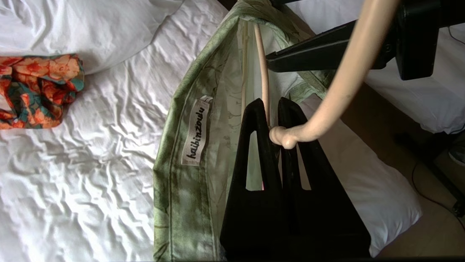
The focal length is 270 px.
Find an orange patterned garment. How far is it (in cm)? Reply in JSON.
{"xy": [38, 81], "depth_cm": 83.1}
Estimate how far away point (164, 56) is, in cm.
101.8
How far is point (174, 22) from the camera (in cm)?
109.7
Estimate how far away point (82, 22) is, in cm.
86.6
